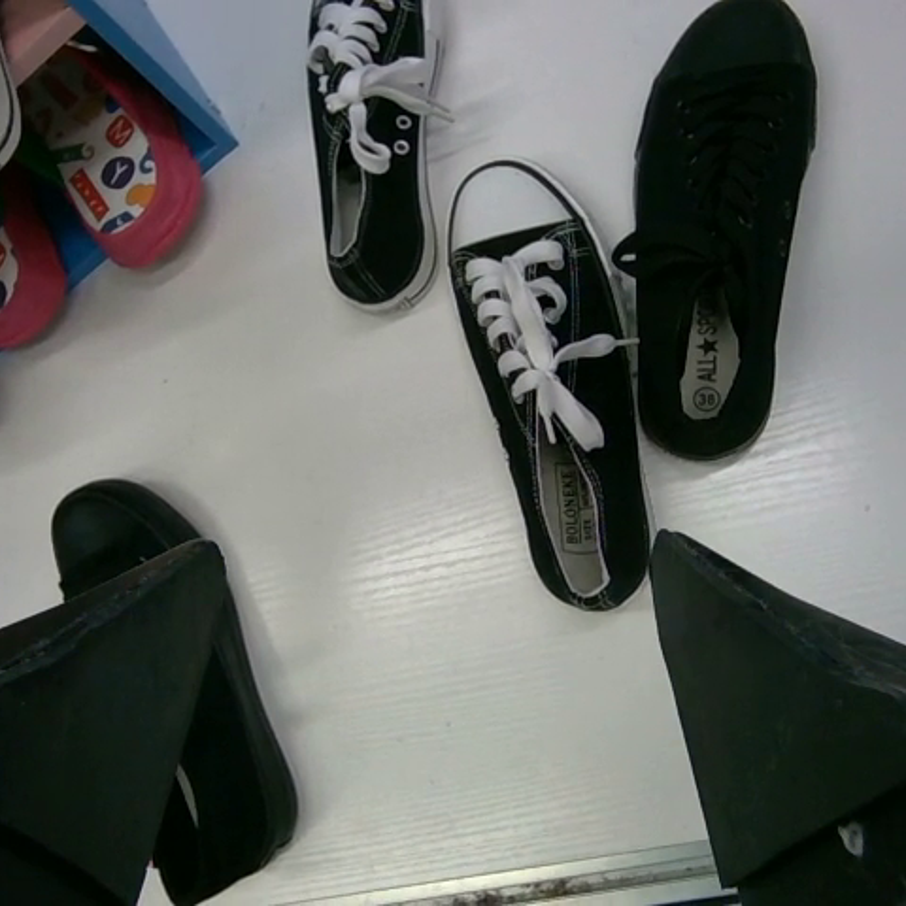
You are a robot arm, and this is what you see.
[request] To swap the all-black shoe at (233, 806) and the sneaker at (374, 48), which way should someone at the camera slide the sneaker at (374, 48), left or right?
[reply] left
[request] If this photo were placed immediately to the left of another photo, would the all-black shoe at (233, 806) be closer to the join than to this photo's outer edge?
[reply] no
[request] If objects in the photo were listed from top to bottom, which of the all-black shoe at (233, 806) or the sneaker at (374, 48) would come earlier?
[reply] the sneaker
